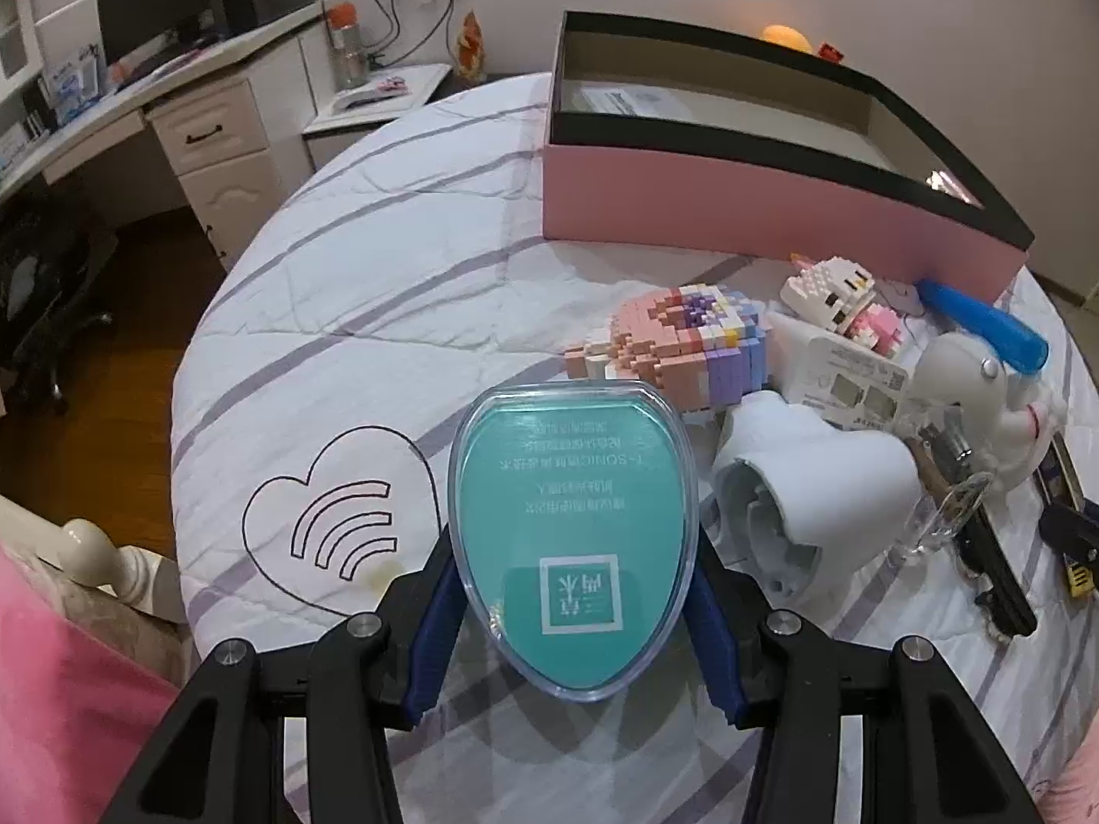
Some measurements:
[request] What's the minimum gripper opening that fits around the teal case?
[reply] About 4.8 cm.
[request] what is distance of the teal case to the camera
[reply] About 9.1 cm.
